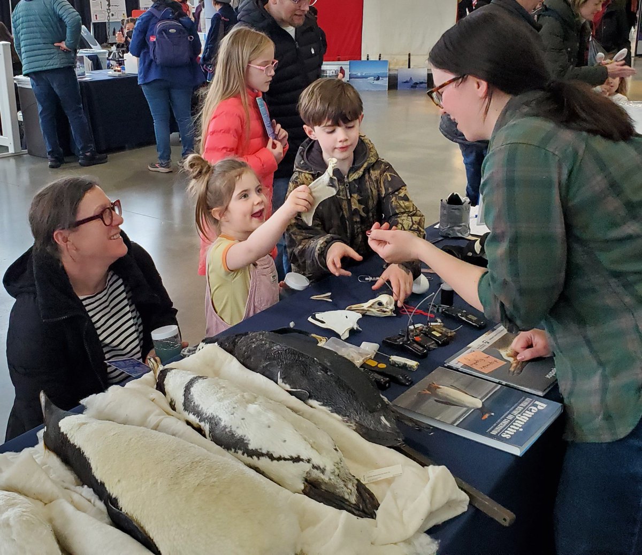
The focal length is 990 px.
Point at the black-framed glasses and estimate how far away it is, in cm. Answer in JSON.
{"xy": [102, 215], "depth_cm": 214.9}
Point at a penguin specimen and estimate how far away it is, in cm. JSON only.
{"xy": [173, 487], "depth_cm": 139.8}
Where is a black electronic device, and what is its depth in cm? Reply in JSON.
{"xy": [407, 344], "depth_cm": 197.4}
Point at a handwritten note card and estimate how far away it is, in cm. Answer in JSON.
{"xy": [481, 361], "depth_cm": 191.0}
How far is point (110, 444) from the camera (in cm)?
149.0
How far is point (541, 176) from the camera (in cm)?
156.2
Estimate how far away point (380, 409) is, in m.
1.662
